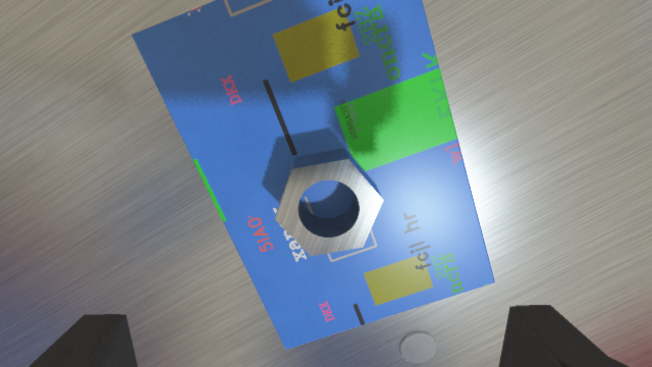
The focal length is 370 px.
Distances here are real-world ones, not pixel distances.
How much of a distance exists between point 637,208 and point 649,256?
0.121ft

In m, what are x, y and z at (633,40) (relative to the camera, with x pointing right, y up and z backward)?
(0.164, 0.077, -0.200)

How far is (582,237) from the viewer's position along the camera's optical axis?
0.769 feet

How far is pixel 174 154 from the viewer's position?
0.695ft

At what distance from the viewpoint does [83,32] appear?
7.54 inches

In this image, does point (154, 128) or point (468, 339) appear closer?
point (154, 128)

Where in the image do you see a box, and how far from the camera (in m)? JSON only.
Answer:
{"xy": [312, 101], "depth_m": 0.157}

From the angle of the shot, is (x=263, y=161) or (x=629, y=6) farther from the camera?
(x=629, y=6)

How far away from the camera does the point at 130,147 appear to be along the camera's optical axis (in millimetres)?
210

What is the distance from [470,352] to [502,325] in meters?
0.029

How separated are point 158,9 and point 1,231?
0.537 ft

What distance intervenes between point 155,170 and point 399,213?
0.140 m

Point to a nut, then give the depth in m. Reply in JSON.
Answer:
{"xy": [339, 226], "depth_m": 0.162}

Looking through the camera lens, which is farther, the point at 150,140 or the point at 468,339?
the point at 468,339

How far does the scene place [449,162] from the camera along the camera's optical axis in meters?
0.167

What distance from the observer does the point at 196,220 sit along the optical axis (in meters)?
0.224

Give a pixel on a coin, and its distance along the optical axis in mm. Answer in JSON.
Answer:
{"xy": [418, 347], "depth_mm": 254}

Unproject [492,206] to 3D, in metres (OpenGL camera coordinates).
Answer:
(0.101, -0.014, -0.227)

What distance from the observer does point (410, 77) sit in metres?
0.155

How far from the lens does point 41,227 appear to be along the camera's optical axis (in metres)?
0.223
